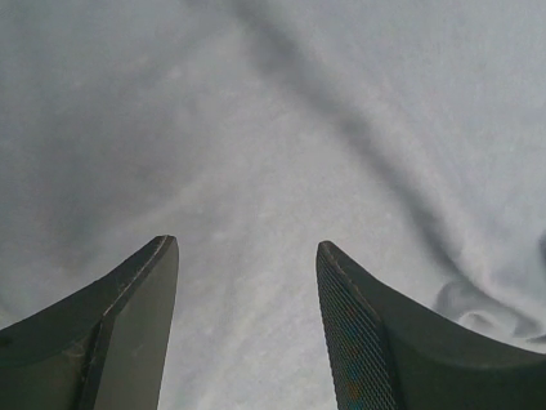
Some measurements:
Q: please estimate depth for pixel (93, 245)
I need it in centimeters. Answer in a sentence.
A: From where the picture was taken, pixel (93, 245) is about 17.9 cm away.
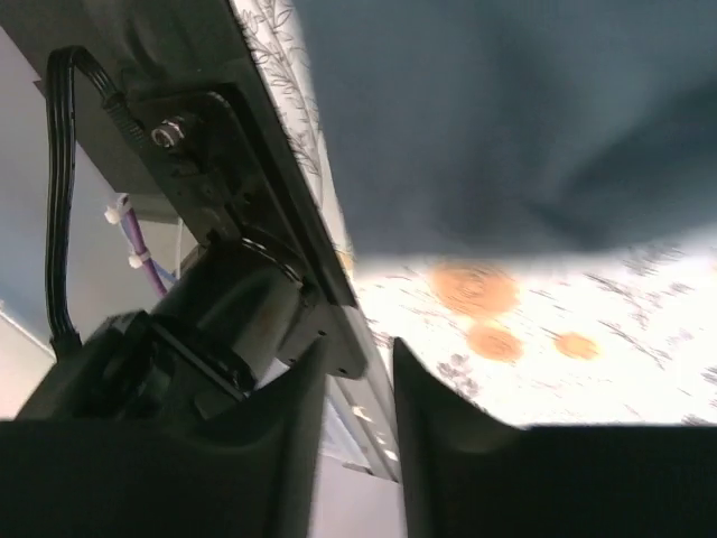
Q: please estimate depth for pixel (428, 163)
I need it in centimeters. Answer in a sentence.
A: From where the picture was taken, pixel (428, 163) is about 16.1 cm away.
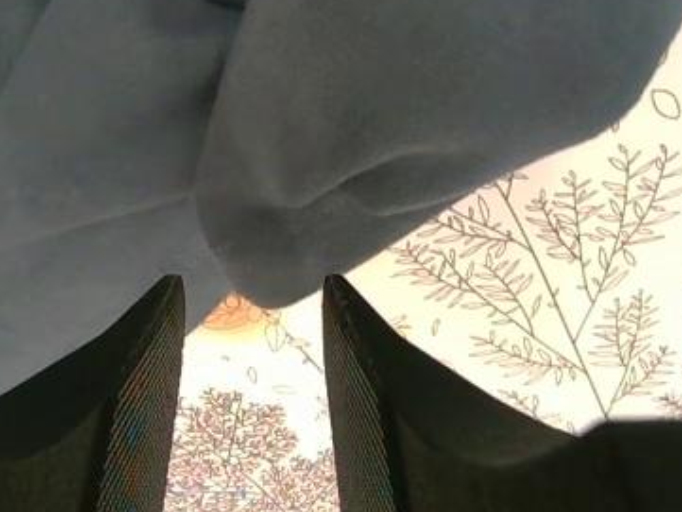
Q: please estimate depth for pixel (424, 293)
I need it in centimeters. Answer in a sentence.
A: From where the picture was taken, pixel (424, 293) is about 21.4 cm away.
